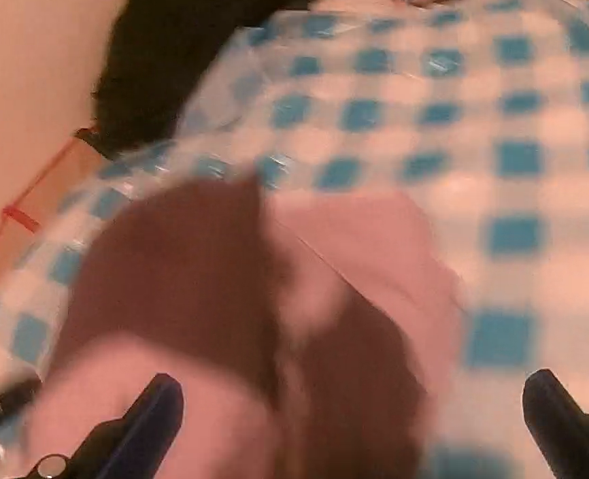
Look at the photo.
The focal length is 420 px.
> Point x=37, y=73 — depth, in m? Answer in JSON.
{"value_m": 0.709}
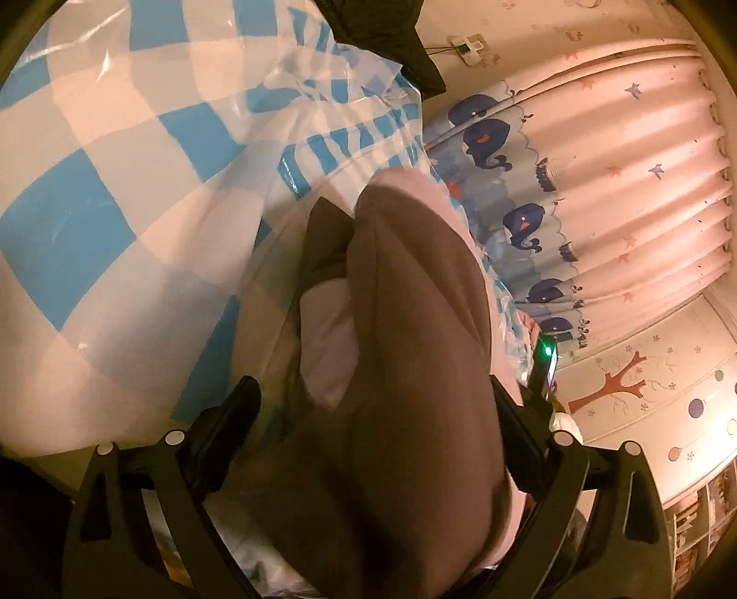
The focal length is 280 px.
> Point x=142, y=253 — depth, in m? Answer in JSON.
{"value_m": 0.092}
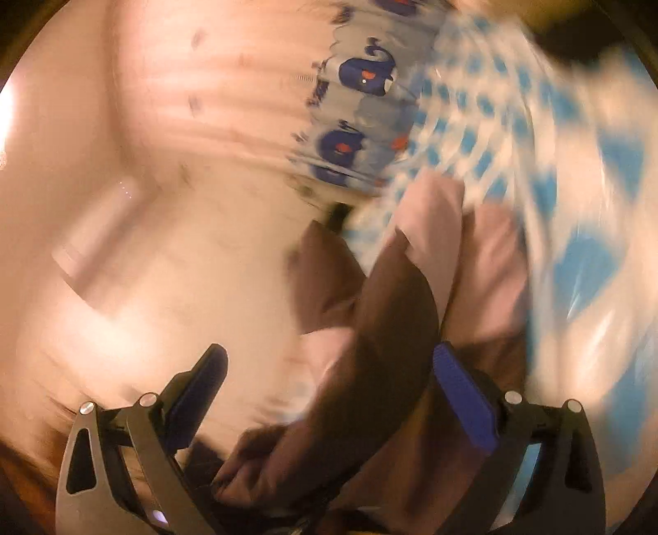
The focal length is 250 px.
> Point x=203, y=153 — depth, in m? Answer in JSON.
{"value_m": 1.298}
